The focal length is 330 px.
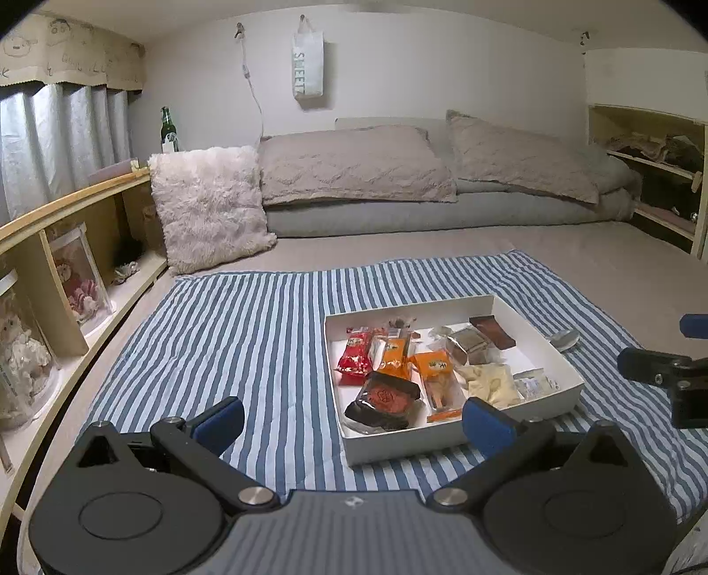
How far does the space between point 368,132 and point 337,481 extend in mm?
1301

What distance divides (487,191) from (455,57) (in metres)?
0.71

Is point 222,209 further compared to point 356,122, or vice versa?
point 356,122

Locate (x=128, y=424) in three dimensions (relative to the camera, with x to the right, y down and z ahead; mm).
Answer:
(-297, 136, 349)

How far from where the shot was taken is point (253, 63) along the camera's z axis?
3.378 ft

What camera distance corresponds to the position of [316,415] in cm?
41.3

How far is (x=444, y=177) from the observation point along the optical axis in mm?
1096

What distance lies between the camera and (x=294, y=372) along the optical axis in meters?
0.49

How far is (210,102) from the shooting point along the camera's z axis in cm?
109.5

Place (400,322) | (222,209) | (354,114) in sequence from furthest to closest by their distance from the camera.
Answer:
(354,114)
(222,209)
(400,322)

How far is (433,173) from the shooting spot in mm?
1085

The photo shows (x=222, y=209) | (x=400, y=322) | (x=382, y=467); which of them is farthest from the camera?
(x=222, y=209)

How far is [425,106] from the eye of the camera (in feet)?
4.02

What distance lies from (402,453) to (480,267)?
600mm

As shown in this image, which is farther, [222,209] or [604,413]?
[222,209]

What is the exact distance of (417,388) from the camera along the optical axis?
1.322 ft

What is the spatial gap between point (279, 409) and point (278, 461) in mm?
88

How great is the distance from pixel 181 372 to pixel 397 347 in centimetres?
33.8

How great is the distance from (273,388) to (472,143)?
1.24 metres

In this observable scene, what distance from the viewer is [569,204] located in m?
1.14

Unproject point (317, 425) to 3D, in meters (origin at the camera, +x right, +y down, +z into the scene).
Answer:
(-0.044, 0.129, 0.398)

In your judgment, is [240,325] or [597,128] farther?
[597,128]

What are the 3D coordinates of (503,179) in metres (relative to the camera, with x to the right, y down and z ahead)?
(0.594, -0.560, 1.110)
